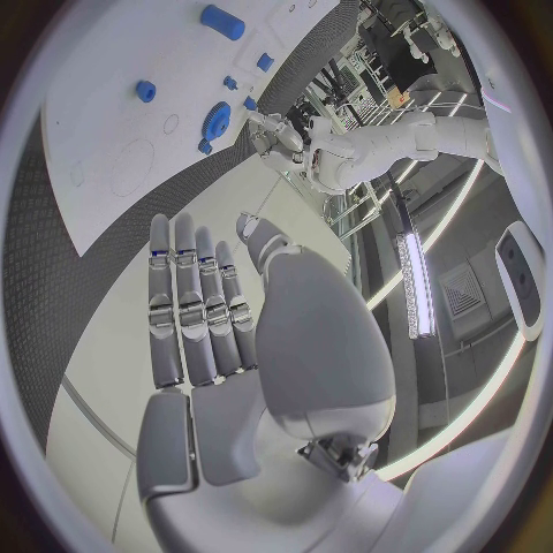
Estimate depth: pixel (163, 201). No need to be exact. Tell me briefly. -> About 25 cm from the camera.
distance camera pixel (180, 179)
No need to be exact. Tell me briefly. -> It's 26 cm away.
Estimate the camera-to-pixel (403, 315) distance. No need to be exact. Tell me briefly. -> Looks like 183 cm.
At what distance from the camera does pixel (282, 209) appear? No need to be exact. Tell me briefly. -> Roughly 148 cm from the viewpoint.
